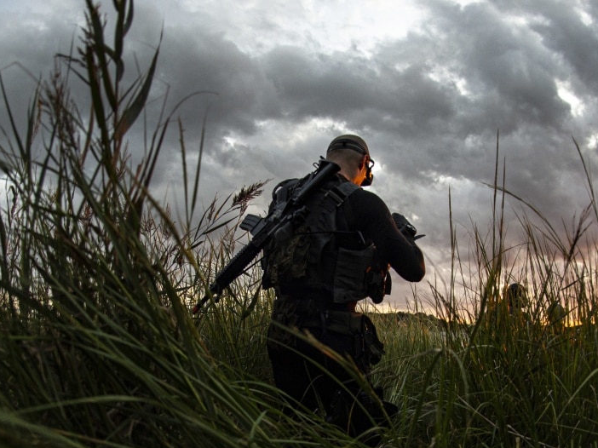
> What's the spatial distance between the soldier at (x=336, y=288) and the tactical vest at (x=324, y=255)? Reply in plain English.
About 0.5 ft.
> In this photo, does the tactical vest at (x=324, y=255) lie less than 5 ft from the point the shot was taken from? Reply YES or NO.
NO.
> Say the depth of the camouflage pouch at (x=352, y=274). Reply in plain English.
Somewhere near 10.3 ft.
> How much distance separates the camera from the rifle at (x=268, y=230)? Reply in plain English.
Roughly 10.4 ft from the viewpoint.
> In three-dimensional space, how far apart are the camouflage pouch at (x=352, y=274) and the rifle at (x=268, y=230)? Reply in plain English.
Estimated: 1.2 ft.
